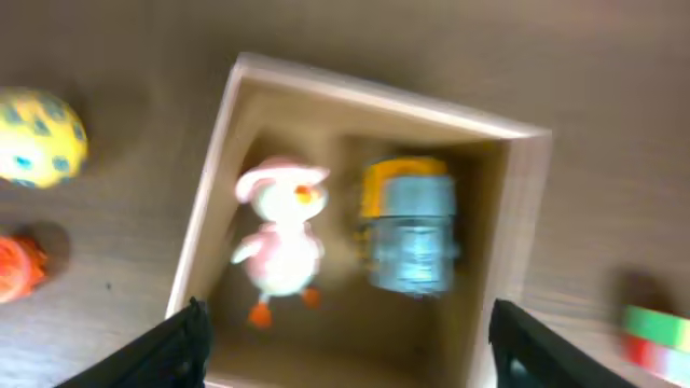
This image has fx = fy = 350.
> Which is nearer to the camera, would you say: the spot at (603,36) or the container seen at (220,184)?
Depth-wise, of the spot at (603,36) and the container seen at (220,184), the nearer is the container seen at (220,184).
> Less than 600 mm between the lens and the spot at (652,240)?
Yes
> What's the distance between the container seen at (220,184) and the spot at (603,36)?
The container seen at (220,184) and the spot at (603,36) sit about 376 mm from each other.
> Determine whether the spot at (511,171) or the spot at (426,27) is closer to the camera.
Checking the spot at (511,171) against the spot at (426,27), the one with less depth is the spot at (511,171).
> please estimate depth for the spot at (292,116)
The spot at (292,116) sits 289 mm from the camera.
